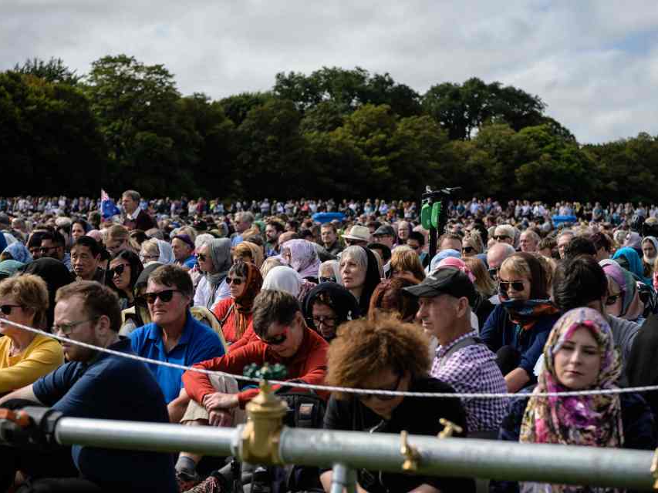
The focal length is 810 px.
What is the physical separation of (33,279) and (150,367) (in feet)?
3.48

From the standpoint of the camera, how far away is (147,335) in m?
5.82

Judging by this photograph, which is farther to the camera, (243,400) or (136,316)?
(136,316)

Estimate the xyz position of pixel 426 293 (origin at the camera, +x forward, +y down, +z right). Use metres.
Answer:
(4.43, 0.26, 0.53)

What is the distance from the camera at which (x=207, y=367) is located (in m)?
5.32

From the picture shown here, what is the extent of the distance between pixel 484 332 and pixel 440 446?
413 centimetres

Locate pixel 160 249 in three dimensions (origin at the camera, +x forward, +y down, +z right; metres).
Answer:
(9.88, 0.04, -2.05)

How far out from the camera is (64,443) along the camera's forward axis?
8.02 feet

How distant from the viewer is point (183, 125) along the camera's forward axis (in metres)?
73.9

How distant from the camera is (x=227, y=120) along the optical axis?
7944 centimetres

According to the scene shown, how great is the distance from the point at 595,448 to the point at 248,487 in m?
2.89

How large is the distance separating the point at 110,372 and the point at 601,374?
2185mm

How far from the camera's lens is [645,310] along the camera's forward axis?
27.1ft

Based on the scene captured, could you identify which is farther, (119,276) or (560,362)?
(119,276)

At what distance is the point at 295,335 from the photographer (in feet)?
17.2

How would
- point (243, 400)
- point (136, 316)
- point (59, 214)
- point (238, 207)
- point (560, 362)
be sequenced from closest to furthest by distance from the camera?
1. point (560, 362)
2. point (243, 400)
3. point (136, 316)
4. point (59, 214)
5. point (238, 207)

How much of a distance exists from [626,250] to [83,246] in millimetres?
6540

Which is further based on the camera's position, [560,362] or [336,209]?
[336,209]

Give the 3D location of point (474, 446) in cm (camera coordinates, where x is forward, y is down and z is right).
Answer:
(208, 51, 37)

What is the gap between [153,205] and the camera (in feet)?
168

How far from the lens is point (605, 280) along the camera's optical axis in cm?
515

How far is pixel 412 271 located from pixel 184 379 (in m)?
3.28

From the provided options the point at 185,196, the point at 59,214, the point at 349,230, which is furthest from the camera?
the point at 185,196
